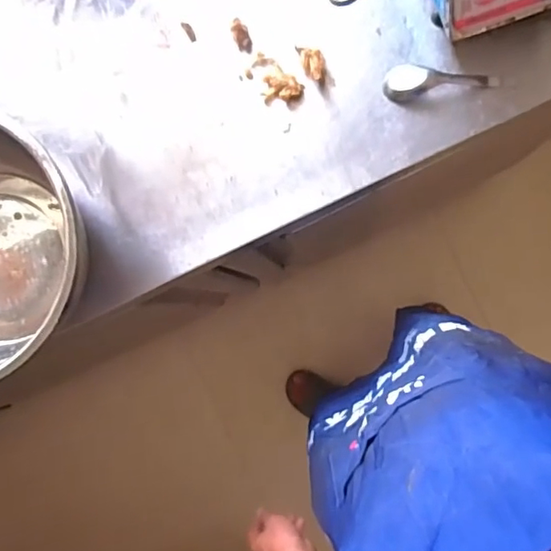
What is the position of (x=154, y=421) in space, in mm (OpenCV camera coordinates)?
(-364, 456, 1647)

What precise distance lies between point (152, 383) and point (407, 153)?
1.170 meters

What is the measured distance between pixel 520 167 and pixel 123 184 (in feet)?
3.714

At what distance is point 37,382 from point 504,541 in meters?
1.392

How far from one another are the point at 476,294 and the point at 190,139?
1074mm

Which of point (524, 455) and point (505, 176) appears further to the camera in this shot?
point (505, 176)

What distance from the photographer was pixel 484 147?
1.433 metres

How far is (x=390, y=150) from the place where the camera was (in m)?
0.707

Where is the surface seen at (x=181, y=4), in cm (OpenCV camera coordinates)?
(-11.8, -35.4, 75.1)

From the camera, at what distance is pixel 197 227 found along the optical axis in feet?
2.398

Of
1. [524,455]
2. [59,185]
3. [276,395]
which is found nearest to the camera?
[524,455]

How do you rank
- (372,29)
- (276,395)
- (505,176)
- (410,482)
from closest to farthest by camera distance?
(410,482) → (372,29) → (505,176) → (276,395)

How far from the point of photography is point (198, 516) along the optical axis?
166.8 cm

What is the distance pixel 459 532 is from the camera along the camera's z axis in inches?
11.90

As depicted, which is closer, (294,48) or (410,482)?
(410,482)

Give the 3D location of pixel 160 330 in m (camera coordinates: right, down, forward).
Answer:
(-0.325, 0.167, 1.582)

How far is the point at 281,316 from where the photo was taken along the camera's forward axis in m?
1.627

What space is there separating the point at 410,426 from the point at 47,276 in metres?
0.536

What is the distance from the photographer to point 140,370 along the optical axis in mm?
1597

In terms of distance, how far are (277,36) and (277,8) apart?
39 mm

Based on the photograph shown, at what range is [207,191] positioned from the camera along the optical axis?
29.05 inches

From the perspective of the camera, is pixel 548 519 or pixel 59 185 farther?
pixel 59 185

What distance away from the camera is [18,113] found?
2.470ft
